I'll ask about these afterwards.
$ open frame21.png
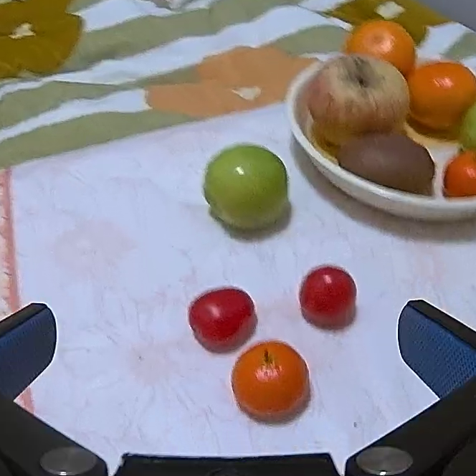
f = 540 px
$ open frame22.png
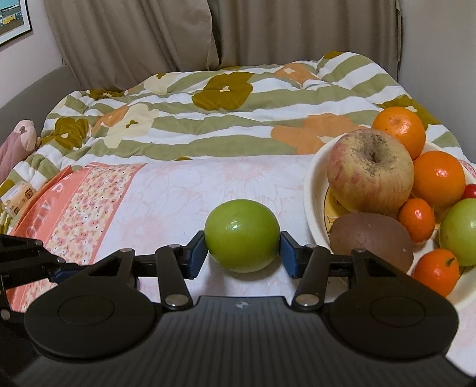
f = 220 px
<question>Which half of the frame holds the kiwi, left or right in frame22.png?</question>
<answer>right</answer>
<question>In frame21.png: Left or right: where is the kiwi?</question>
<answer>right</answer>
